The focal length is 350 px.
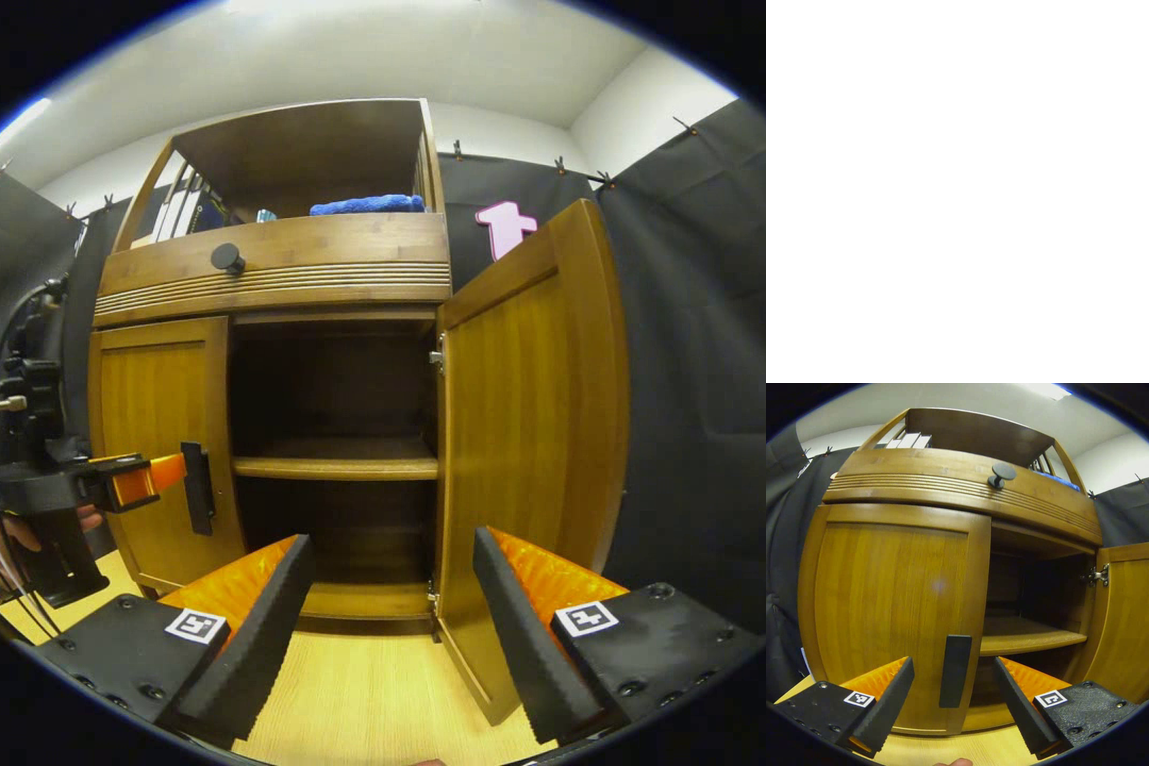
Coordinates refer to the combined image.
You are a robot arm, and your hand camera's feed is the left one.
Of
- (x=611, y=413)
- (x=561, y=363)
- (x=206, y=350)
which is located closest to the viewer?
(x=611, y=413)

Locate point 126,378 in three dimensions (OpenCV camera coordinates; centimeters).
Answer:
(-39.4, -1.1, 41.7)

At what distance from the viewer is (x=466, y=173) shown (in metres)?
0.885

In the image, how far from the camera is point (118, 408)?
1.364 feet

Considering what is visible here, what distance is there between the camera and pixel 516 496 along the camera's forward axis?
0.228 metres

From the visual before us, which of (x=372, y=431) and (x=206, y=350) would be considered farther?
(x=372, y=431)

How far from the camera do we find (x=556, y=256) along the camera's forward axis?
16.4cm

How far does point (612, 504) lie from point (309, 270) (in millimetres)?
432

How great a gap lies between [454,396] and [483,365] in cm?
9.4

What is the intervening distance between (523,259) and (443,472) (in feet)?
1.018

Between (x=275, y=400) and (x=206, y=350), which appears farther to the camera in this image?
(x=275, y=400)

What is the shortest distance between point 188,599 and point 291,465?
0.390 metres

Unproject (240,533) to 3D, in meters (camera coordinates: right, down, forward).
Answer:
(-0.209, 0.247, 0.420)

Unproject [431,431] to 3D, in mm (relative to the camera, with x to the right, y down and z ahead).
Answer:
(84, 95, 578)

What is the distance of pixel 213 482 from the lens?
0.421 meters

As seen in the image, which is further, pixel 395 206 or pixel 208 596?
pixel 395 206

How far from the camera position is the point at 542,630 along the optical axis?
5.8cm

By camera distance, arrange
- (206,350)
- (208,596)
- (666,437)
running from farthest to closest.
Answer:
(666,437) > (206,350) > (208,596)

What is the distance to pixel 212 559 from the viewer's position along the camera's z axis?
16.51 inches

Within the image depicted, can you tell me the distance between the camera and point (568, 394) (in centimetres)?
16.7

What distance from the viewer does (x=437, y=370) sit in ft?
1.444

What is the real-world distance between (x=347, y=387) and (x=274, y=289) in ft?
1.391

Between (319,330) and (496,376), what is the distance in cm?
37.4
